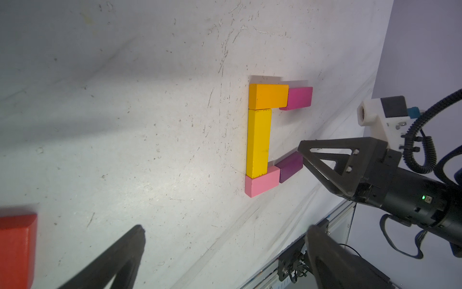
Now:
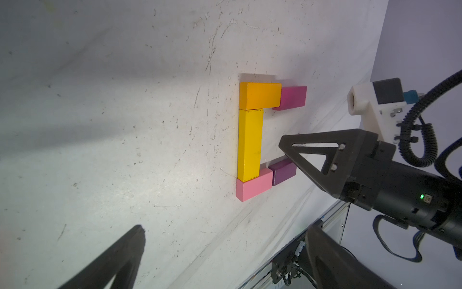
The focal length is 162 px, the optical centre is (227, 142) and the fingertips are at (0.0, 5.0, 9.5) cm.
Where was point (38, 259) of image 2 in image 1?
[71, 243]
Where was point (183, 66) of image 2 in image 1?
[198, 69]
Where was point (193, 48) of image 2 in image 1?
[207, 53]
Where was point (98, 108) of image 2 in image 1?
[124, 108]
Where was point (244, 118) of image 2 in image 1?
[253, 117]
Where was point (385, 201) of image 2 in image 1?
[391, 201]
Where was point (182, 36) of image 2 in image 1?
[198, 42]
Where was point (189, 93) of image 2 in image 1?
[203, 94]
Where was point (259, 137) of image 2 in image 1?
[267, 136]
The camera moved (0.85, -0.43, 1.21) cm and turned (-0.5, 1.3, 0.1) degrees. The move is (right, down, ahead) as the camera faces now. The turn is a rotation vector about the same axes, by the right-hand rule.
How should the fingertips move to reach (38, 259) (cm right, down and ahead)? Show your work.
Same point in image 1: (71, 243)
Lens distortion: small
Corrected for the turn = (71, 243) rotated by (0.5, -1.3, -0.1) degrees = (65, 244)
Disparity in x = 65 - 38 = 27 px
Pixels from centre = 65 - 227 = -162 px
Depth = (focal length * move right - pixels from centre * move ahead) / disparity = (162 * 0.85 - (-162) * 1.21) / 27 = (137.7 - (-196.02)) / 27 = 333.72 / 27 = 12.4 cm
Right of the camera: about -14.5 cm
Down from the camera: about 8.4 cm
From the fingertips = (right, down, depth) - fingertips = (-14.5, 8.4, 12.4) - (0.0, 5.0, 9.5) = (-14.5, 3.4, 2.9) cm
Between the fingers? no
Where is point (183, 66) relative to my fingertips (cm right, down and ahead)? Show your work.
Same point in image 1: (198, 69)
Lens distortion: small
Corrected for the turn = (198, 69) rotated by (0.5, -1.3, -0.1) degrees = (194, 67)
Disparity in x = 194 - 183 = 11 px
Pixels from centre = 194 - 227 = -33 px
Depth = (focal length * move right - pixels from centre * move ahead) / disparity = (162 * 0.85 - (-33) * 1.21) / 11 = (137.7 - (-39.93)) / 11 = 177.63 / 11 = 16.1 cm
Right of the camera: about -4.4 cm
Down from the camera: about -7.1 cm
From the fingertips = (right, down, depth) - fingertips = (-4.4, -7.1, 16.1) - (0.0, 5.0, 9.5) = (-4.4, -12.1, 6.6) cm
Between the fingers? no
